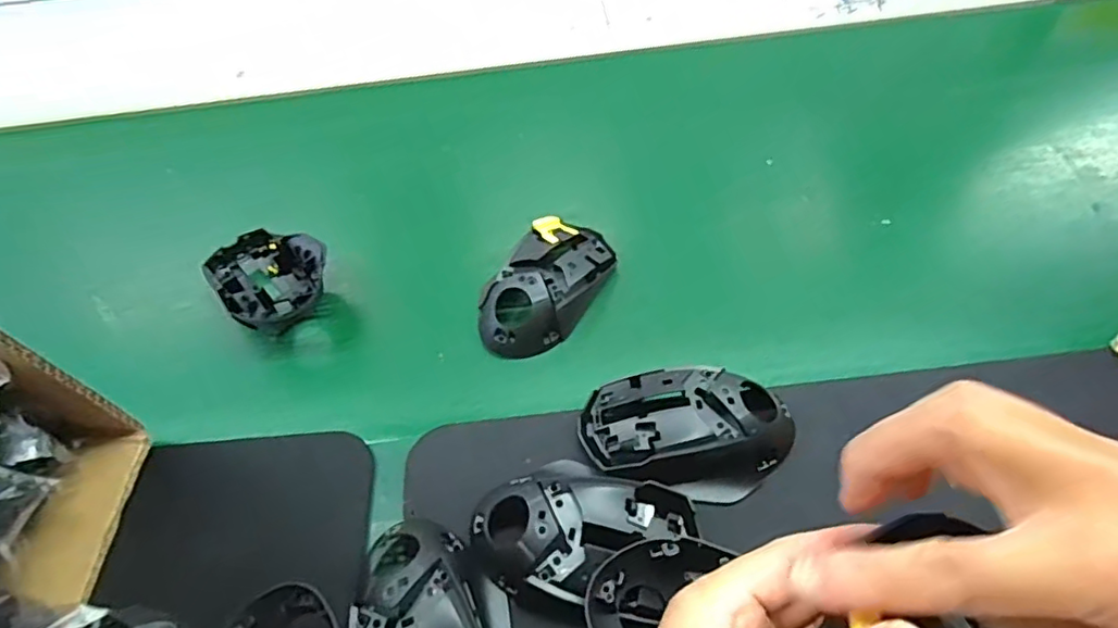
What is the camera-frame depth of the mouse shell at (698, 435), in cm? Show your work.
Edges: (589, 398), (786, 458)
Actual size across the view ≈ 11.3 cm
Apparent size = √((786 - 589)² + (458 - 398)²) = 206 px
Focal length ≈ 630 px
Distance = focal length × actual size / apparent size = 630 × 11.3 / 206 = 34.6 cm
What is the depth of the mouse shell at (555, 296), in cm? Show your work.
Edges: (589, 228), (494, 355)
Actual size across the view ≈ 10.9 cm
Apparent size = √((589 - 494)² + (355 - 228)²) = 159 px
Distance = focal length × actual size / apparent size = 630 × 10.9 / 159 = 43.2 cm
